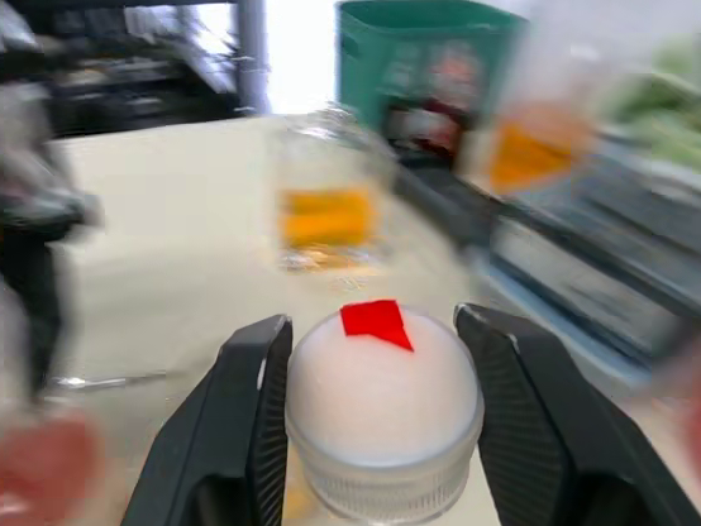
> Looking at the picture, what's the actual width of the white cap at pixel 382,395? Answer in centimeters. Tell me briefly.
The span of the white cap at pixel 382,395 from edge to edge is 3.3 centimeters.
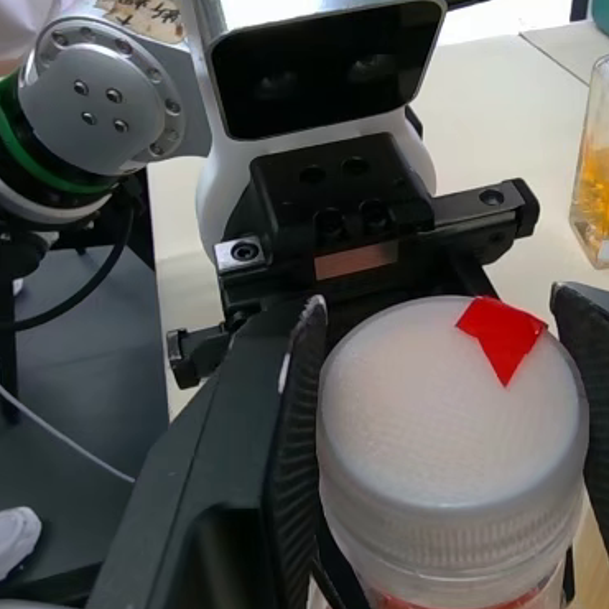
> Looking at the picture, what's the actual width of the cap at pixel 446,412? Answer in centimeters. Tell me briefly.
The span of the cap at pixel 446,412 from edge to edge is 3.3 centimeters.
